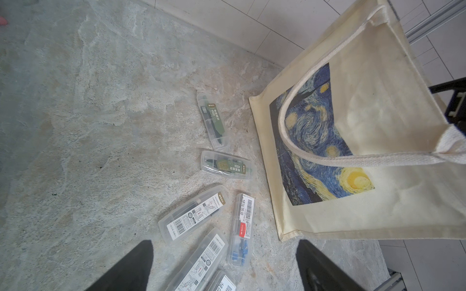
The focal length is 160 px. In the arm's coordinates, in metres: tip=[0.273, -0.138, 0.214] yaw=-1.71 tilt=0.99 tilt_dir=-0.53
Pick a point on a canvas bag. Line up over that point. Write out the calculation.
Canvas bag: at (363, 90)
Spot straight below the gripper: (162, 236)
Error right in the image ≈ 0.177 m
Error up in the image ≈ 0.157 m
Image right, in the arm's axes = (cos(yaw), sin(yaw)) = (cos(-1.71), sin(-1.71)) = (-0.139, -0.990)
Image up, in the arm's axes = (-sin(yaw), cos(yaw)) = (0.990, -0.139)
Move = error right × image right + error up × image up = 0.177 × (-0.139, -0.990) + 0.157 × (0.990, -0.139) = (0.131, -0.197) m
New position = tip + move = (0.273, -0.138) + (0.131, -0.197) = (0.404, -0.335) m
Distance to move = √(0.131² + (-0.197)²) = 0.237 m
Lined up to begin with (within 0.02 m)? 0.237 ≥ 0.02, so no
